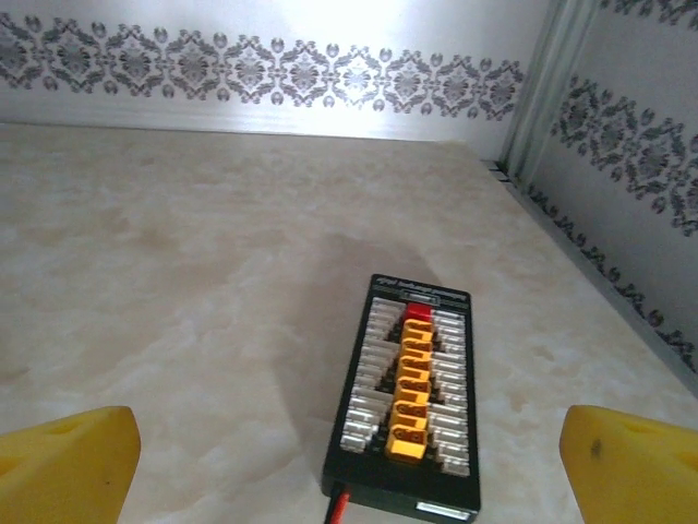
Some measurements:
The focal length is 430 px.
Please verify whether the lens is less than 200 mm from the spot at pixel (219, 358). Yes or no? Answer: no
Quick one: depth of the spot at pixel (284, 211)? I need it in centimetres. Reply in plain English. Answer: Seen from the camera, the spot at pixel (284, 211) lies at a depth of 37.5 cm.
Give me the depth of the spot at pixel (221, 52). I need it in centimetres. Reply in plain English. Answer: Measured from the camera, the spot at pixel (221, 52) is 45.7 cm away.
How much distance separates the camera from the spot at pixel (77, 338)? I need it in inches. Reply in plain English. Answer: The depth of the spot at pixel (77, 338) is 9.5 in.
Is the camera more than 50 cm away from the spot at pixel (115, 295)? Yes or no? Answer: no
